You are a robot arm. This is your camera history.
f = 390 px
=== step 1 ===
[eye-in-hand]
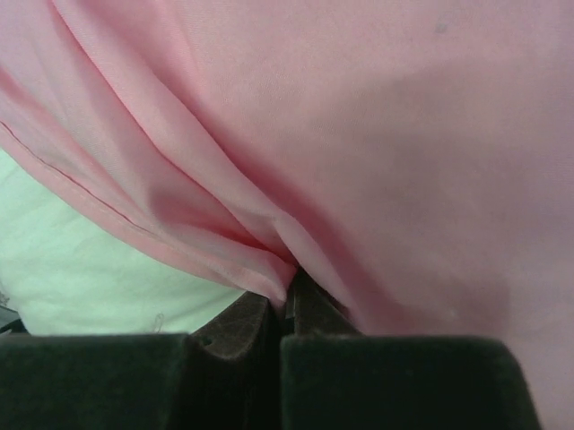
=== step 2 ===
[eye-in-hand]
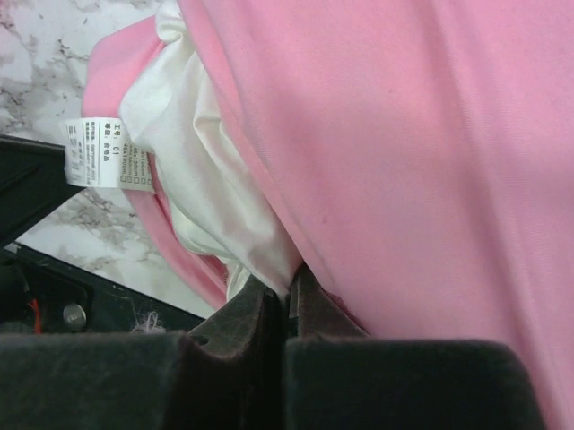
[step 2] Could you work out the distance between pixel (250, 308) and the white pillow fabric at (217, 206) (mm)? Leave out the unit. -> 36
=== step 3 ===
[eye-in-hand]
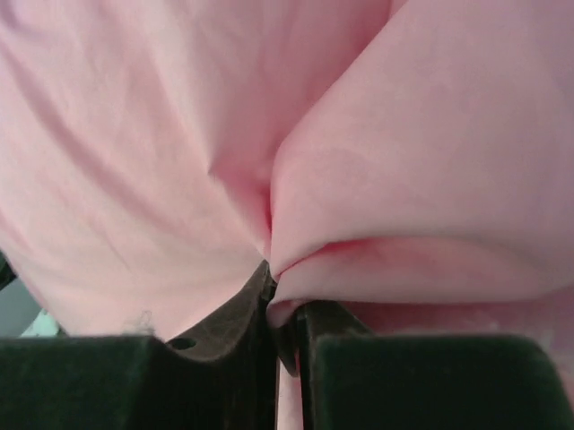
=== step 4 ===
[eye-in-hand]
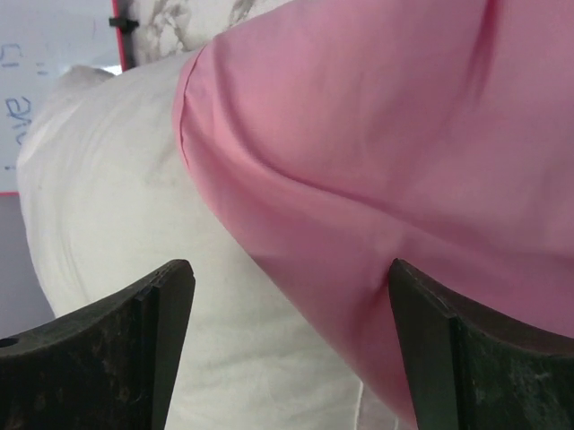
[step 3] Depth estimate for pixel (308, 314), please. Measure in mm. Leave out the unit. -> 90
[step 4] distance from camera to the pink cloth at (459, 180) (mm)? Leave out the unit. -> 152
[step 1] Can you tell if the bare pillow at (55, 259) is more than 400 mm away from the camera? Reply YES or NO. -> NO
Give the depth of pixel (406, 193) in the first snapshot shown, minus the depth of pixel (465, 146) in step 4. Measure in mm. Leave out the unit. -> -31
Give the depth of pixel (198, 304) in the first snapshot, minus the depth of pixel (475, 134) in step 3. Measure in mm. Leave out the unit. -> 39
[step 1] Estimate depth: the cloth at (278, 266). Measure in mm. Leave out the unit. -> 124
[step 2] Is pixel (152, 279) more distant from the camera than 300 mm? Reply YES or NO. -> YES
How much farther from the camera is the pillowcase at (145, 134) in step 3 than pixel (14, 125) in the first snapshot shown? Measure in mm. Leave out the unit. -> 31
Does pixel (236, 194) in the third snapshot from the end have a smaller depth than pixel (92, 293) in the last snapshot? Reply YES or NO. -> YES
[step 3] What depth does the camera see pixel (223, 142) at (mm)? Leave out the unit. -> 172
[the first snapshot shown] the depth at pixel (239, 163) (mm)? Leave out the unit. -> 132
